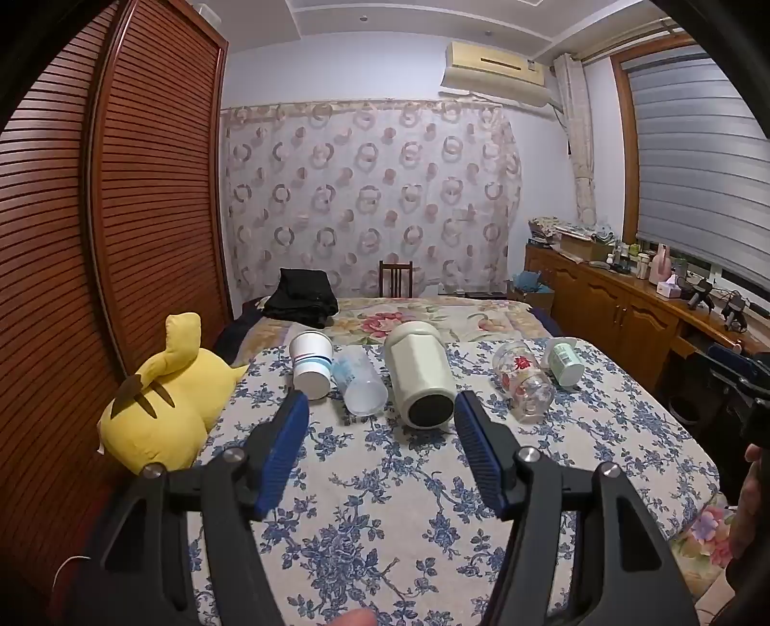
When you look at this photo, can you tell me which of the two, the blue-flowered cloth seen at <383, 522> or the yellow plush toy seen at <161, 413>, is positioned farther away from the camera that took it?
the yellow plush toy
In the real world, how wide is the white paper cup seen at <311, 346>?
approximately 5.3 cm
Find the distance between the white paper cup seen at <311, 346> and the yellow plush toy seen at <161, 413>.
approximately 38.5 cm
